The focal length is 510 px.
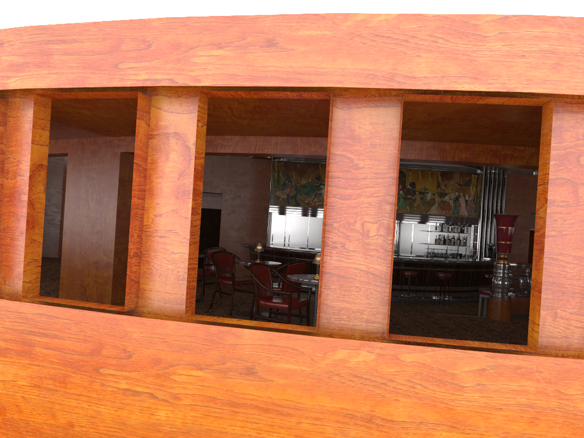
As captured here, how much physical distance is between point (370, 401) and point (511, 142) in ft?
11.6

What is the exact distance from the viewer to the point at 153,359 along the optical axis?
125 inches

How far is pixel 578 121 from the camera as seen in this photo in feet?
9.89

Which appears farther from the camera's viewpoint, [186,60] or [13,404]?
[13,404]

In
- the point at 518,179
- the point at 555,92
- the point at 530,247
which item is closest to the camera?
the point at 555,92

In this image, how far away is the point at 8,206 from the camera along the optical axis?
3806 millimetres

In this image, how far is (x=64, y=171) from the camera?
1341 centimetres

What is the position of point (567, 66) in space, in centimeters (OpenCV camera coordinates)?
(153, -89, 281)

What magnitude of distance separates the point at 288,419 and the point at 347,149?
5.49 feet

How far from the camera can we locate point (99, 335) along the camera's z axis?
3280 mm

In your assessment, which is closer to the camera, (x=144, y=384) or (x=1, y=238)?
(x=144, y=384)

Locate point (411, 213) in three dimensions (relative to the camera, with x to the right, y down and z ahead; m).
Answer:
(3.54, -0.37, 14.99)

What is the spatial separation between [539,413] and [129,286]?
2.59 metres

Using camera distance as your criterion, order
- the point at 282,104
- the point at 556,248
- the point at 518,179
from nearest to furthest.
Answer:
the point at 556,248 < the point at 282,104 < the point at 518,179

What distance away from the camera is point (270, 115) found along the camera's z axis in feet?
15.4

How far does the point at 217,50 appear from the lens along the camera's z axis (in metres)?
3.11

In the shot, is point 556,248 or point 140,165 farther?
point 140,165

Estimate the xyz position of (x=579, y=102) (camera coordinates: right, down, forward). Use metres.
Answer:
(1.71, -0.73, 3.02)

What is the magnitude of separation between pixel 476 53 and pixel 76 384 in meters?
3.22

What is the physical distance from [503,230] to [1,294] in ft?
22.0

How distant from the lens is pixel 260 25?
120 inches

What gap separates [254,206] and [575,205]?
12.2 meters

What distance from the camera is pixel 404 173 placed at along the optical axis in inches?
592
